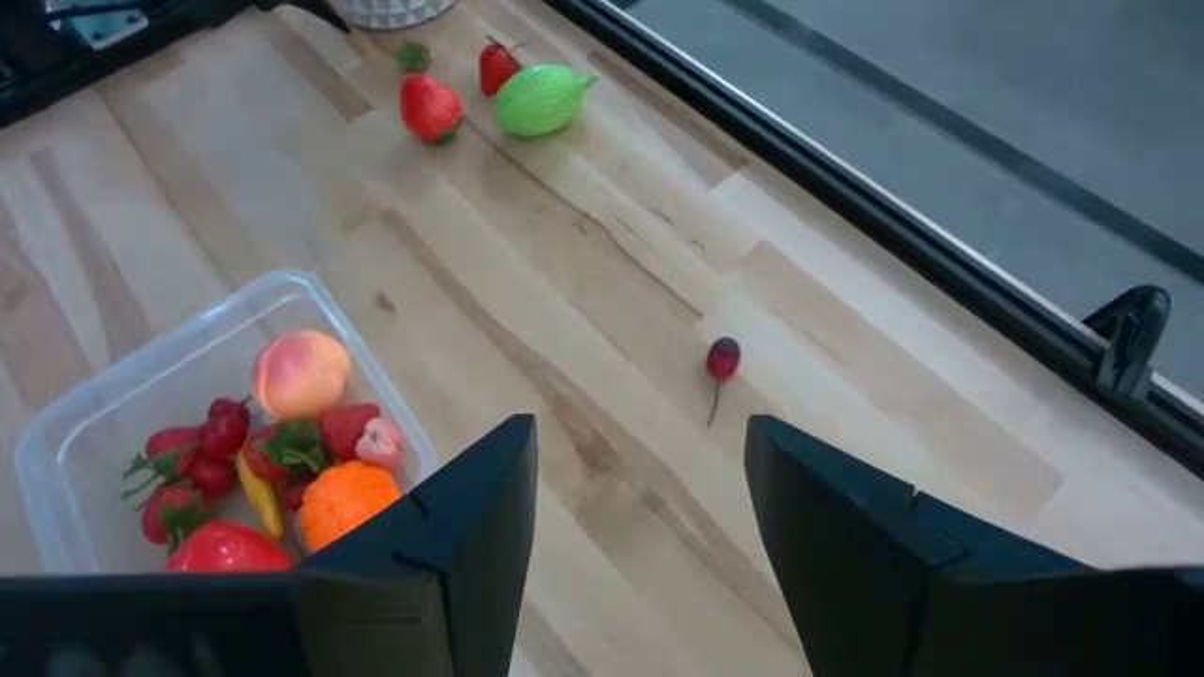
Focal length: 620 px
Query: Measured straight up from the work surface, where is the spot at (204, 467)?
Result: It's 3 cm up.
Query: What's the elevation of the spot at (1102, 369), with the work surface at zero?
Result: It's 2 cm up.
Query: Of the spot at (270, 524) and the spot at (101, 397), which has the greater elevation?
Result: It's the spot at (101, 397).
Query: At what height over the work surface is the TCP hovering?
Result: The drop is 24 cm.
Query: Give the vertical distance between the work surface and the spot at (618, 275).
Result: Its height is 0 cm.
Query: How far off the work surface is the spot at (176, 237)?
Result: It's 0 cm up.
